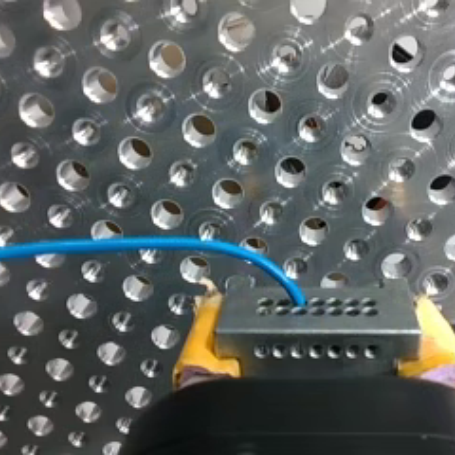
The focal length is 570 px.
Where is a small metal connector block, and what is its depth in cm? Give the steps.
Position in the image: (342, 336)
Opposite edges: (216, 334), (417, 327)
Apparent span = √((417 − 216)² + (334 − 327)²) = 201 px
True span ≈ 3.9 cm
Depth = focal length × true span ÷ apparent span = 570 × 3.9 ÷ 201 = 11.1 cm
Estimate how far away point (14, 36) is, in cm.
15.0
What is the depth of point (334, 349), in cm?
11.3
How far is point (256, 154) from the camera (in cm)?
16.3
